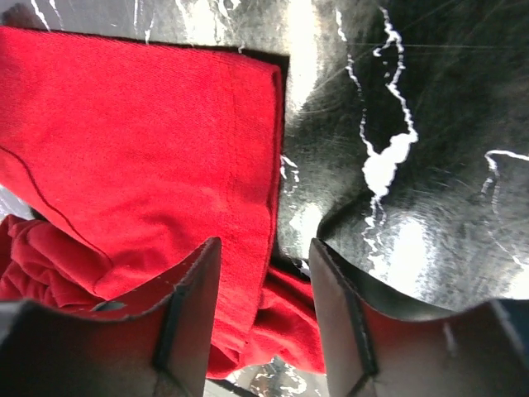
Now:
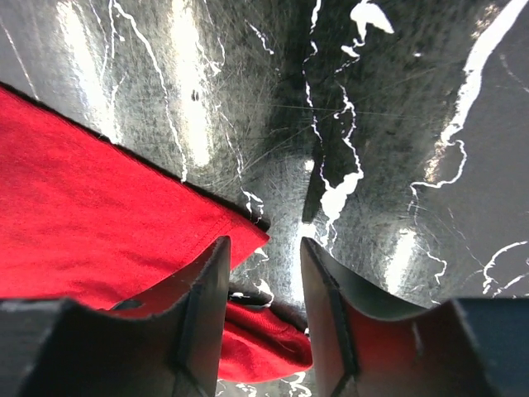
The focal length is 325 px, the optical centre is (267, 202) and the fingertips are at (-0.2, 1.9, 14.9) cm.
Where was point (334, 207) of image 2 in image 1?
[380, 179]
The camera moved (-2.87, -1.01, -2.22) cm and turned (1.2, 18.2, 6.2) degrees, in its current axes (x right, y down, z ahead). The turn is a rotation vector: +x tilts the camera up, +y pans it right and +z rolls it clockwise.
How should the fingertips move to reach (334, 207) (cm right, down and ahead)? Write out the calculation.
Match in image 1: (380, 179)
Lens distortion: small
With the camera's turn undone = (380, 179) rotated by (-1.2, -18.2, -6.2) degrees = (270, 181)
Parallax in x = 270 - 334 = -64 px
Pixels from centre = 270 - 267 = 3 px
Depth = (focal length · move right - pixels from centre · move ahead) / parallax = (325 · (-2.87) - 3 · (-2.22)) / (-64) = (-932.75 - (-6.66)) / (-64) = -926.09 / (-64) = 14.5 cm
Right of the camera = (x - centre x) · depth / focal length = (334 - 267) · 14.5 / 325 = 3.0 cm
Down from the camera = (y - centre y) · depth / focal length = (207 - 202) · 14.5 / 325 = 0.2 cm
Offset = (right, down, depth) - fingertips = (3.0, 0.2, 14.5) - (-0.2, 1.9, 14.9) = (3.2, -1.7, -0.4) cm
Between the fingers? maybe
